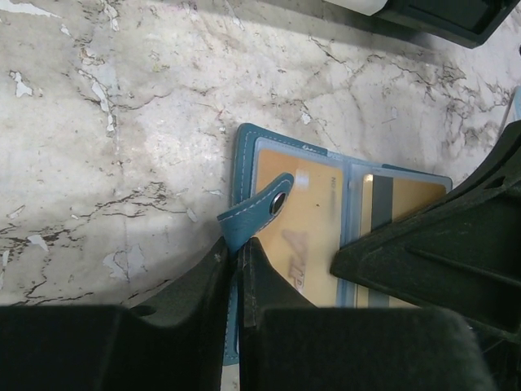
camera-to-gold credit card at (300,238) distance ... 169 millimeters
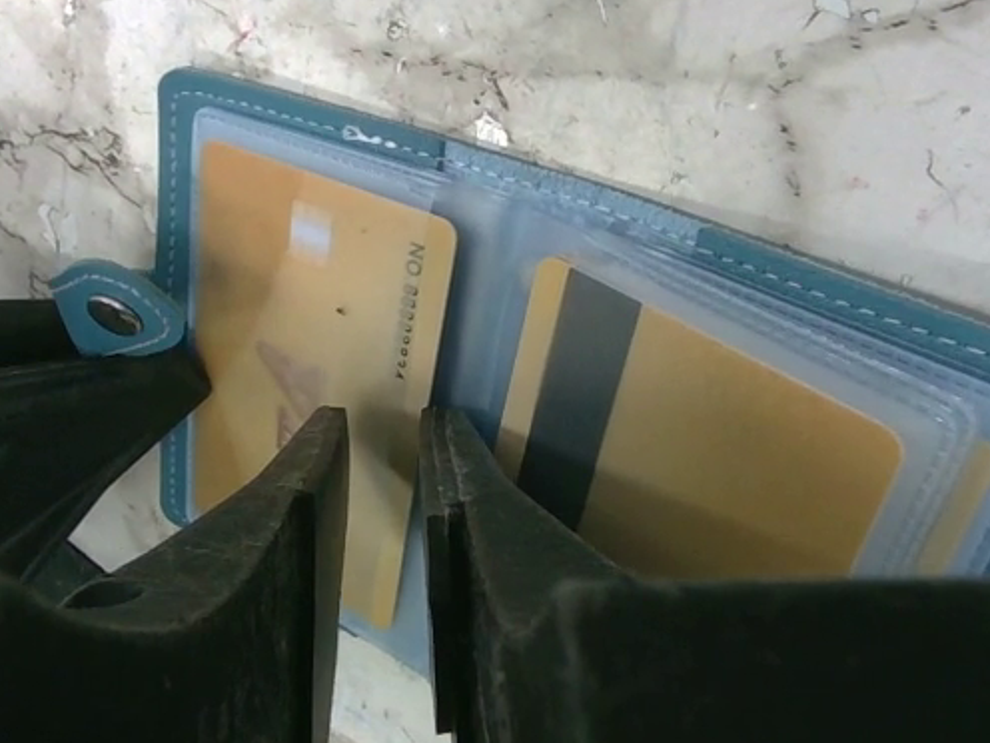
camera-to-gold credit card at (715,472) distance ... 124 millimeters
